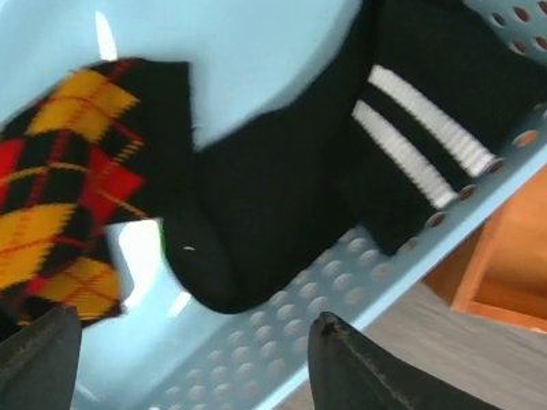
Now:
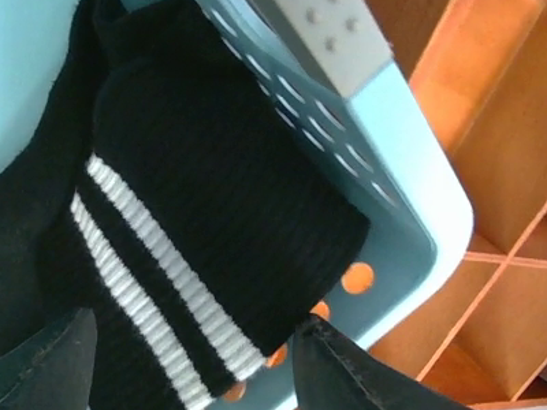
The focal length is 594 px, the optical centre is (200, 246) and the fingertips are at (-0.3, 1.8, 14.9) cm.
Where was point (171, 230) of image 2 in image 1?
[428, 90]
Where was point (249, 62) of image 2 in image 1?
out of view
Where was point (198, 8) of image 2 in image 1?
out of view
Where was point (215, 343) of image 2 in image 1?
[453, 152]
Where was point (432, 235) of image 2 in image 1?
out of view
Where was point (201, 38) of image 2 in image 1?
out of view
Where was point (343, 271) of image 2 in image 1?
[545, 108]
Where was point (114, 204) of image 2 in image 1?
[388, 94]
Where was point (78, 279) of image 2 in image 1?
[355, 153]
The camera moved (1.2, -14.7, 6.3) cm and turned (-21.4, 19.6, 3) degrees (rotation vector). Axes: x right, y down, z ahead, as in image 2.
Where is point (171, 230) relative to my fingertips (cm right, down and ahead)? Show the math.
Same point in image 1: (428, 90)
Lens distortion: small
Corrected for the turn = (428, 90) rotated by (21.4, -19.6, -3) degrees = (218, -174)
Parallax in y = -174 − 230 = -404 px
Pixels from centre = -174 − 246 = -420 px
Depth = (focal length × move down − pixels from centre × move ahead) ÷ parallax = (594 × (-14.7) − (-420) × 6.3) ÷ (-404) = (-8731.8 − (-2646)) ÷ (-404) = -6085.8 ÷ (-404) = 15.1 cm
Right of the camera = (x − centre x) × depth ÷ focal length = (171 − 200) × 15.1 ÷ 594 = -0.7 cm
Down from the camera = (y − centre y) × depth ÷ focal length = (230 − 246) × 15.1 ÷ 594 = -0.4 cm
From the fingertips = (right, down, depth) − fingertips = (-0.7, -0.4, 15.1) − (-0.3, 1.8, 14.9) = (-0.4, -2.2, 0.2) cm
Is that point where the fingertips would close? no
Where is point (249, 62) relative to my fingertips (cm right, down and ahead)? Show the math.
Same point in image 1: out of view, so can't triangulate
Depth by eye ≈ 14.3 cm
Right of the camera = (x − centre x) × depth ÷ focal length = (249 − 200) × 14.3 ÷ 594 = 1.2 cm
Down from the camera = (y − centre y) × depth ÷ focal length = (62 − 246) × 14.3 ÷ 594 = -4.4 cm
From the fingertips = (right, down, depth) − fingertips = (1.2, -4.4, 14.3) − (-0.3, 1.8, 14.9) = (1.5, -6.2, -0.6) cm
Is that point where the fingertips would close? no
